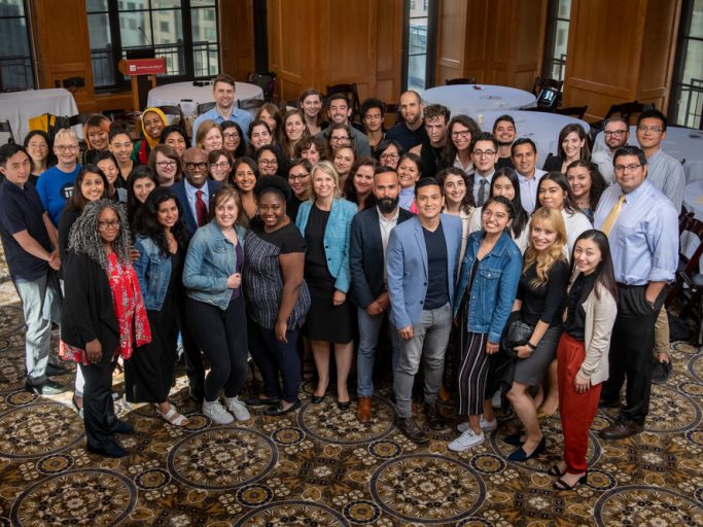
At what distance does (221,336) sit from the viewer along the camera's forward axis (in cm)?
494

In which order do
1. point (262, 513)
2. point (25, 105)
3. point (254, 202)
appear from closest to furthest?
point (262, 513) → point (254, 202) → point (25, 105)

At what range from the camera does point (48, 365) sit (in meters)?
5.91

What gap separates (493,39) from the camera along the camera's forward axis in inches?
544

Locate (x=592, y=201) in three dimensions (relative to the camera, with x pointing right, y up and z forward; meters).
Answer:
(1.60, 0.41, 5.37)

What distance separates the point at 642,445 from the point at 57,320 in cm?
400

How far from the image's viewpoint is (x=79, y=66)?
13.1 m

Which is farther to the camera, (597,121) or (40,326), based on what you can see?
(597,121)

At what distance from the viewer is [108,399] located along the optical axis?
4.87 metres

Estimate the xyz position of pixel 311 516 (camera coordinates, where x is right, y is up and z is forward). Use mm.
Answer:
(-219, -1380, 4387)

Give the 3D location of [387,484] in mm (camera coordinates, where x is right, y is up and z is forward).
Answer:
(208, -1279, 4661)

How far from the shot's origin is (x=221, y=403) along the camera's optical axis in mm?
5439

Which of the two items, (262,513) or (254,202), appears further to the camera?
(254,202)

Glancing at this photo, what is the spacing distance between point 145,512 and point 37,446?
3.44ft

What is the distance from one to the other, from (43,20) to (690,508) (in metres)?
11.8

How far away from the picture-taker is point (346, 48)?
12.5m

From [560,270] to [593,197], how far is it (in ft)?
3.75

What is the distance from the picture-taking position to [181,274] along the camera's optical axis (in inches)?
193

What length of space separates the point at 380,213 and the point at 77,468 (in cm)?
238

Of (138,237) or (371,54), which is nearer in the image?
(138,237)

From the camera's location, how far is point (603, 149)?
265 inches

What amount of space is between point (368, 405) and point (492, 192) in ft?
5.27

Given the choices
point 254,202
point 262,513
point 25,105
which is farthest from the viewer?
point 25,105
